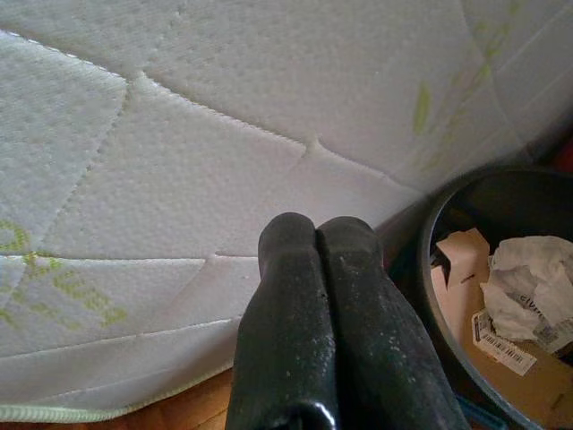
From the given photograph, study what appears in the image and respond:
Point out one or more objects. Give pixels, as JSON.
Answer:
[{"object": "bin", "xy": [502, 193]}]

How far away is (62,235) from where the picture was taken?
159mm

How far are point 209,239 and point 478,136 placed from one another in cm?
25.3

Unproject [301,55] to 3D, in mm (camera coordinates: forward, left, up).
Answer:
(148, -5, 66)

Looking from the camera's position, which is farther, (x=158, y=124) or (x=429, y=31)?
(x=429, y=31)

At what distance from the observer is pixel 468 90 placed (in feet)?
0.805

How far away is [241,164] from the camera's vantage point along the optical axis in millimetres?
182

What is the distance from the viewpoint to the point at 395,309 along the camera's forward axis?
6.1 cm

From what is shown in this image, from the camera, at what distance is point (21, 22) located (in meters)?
0.094

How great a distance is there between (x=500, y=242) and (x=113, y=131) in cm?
48.4

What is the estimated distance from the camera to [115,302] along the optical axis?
22.7 cm

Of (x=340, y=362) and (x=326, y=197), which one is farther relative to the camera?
(x=326, y=197)

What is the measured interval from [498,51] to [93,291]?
28.5cm

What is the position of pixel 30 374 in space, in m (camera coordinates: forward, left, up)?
(0.251, 0.181, -0.112)

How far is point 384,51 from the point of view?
0.171m

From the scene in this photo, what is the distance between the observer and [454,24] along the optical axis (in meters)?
0.182

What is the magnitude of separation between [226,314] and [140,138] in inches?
9.61

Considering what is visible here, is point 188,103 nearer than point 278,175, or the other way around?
point 188,103
